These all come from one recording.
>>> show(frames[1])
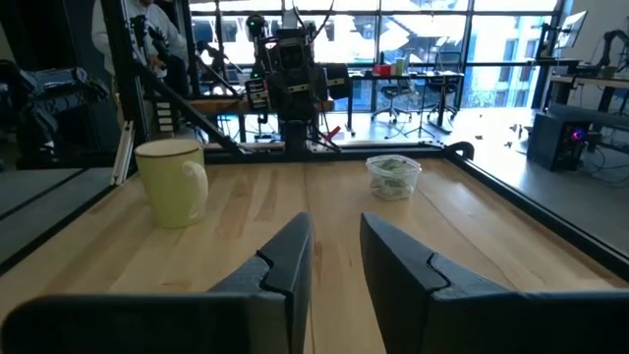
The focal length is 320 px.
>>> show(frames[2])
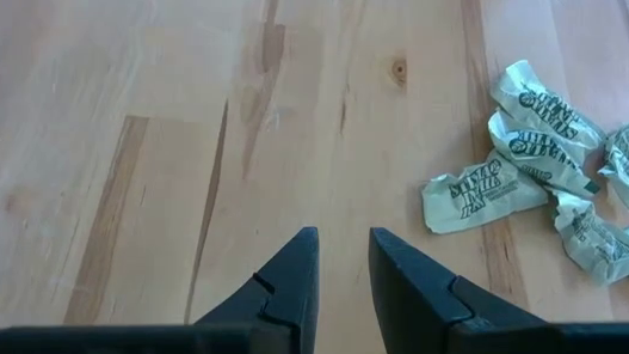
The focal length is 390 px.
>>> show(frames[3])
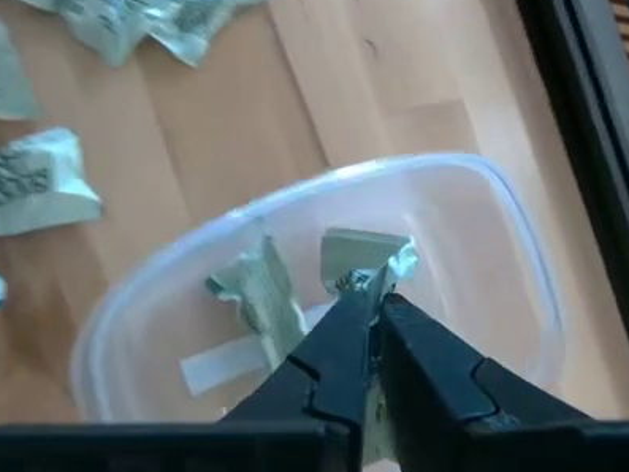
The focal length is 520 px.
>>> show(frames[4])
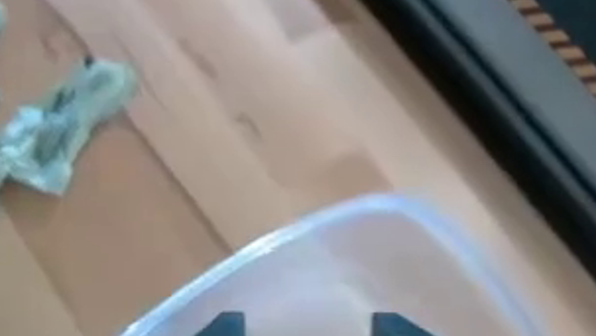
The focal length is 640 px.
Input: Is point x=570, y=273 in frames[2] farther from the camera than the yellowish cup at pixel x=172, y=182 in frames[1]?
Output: No
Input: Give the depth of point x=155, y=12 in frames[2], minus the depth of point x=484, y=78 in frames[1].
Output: -4.14 meters
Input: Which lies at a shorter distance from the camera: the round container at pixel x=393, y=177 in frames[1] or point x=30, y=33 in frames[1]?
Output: The round container at pixel x=393, y=177 in frames[1]
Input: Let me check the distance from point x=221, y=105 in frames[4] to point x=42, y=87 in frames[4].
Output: 0.06 meters
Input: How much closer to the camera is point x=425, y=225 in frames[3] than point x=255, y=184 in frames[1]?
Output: 0.43 meters
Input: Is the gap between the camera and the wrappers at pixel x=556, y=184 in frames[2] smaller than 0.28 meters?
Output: Yes
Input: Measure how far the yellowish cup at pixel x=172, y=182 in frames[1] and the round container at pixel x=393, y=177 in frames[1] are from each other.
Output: 0.34 meters
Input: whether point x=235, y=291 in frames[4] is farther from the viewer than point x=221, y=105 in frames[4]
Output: No
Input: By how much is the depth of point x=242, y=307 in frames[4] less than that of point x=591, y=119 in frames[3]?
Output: 0.03 meters
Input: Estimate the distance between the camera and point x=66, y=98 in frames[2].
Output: 0.18 meters
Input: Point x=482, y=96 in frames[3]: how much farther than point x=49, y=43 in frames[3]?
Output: 0.07 meters
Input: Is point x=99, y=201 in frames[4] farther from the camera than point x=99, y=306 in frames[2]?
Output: Yes
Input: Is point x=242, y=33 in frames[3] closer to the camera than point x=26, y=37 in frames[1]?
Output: Yes
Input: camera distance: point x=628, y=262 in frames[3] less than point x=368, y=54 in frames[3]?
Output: No
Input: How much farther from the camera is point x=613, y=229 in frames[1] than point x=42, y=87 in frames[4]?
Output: 1.85 meters
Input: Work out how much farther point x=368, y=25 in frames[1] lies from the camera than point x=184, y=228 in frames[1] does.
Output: 3.60 meters
